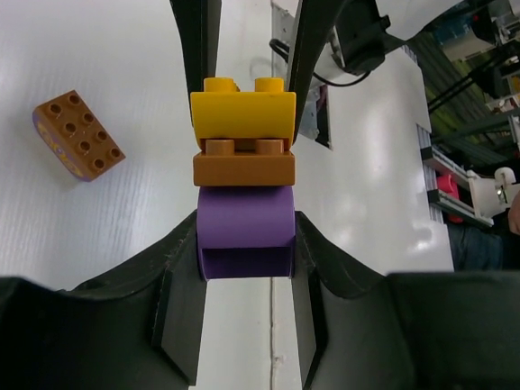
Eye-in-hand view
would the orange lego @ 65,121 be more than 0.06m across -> no
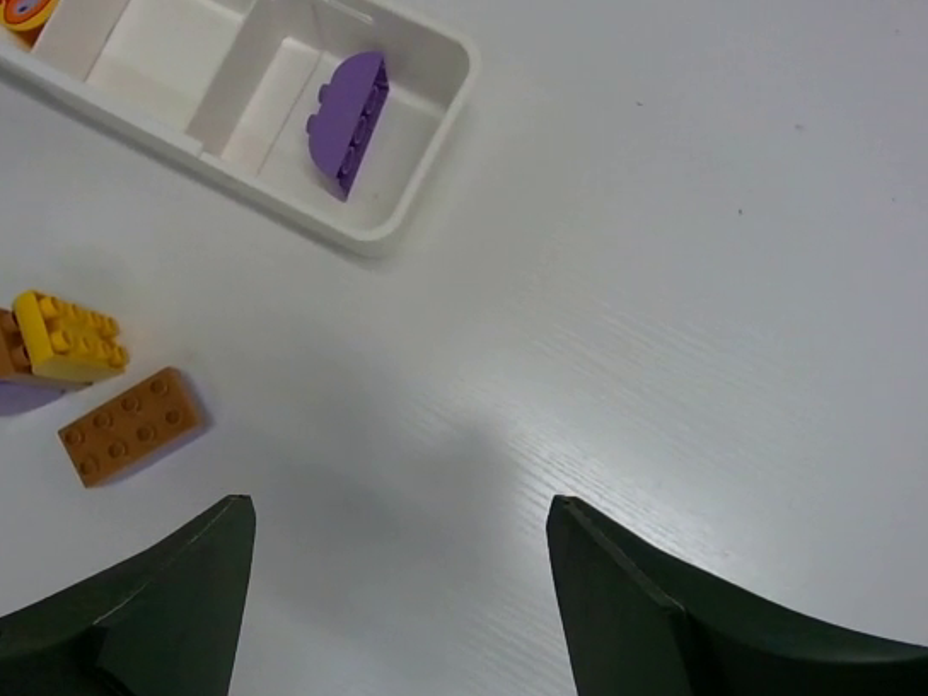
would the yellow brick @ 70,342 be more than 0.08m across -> no
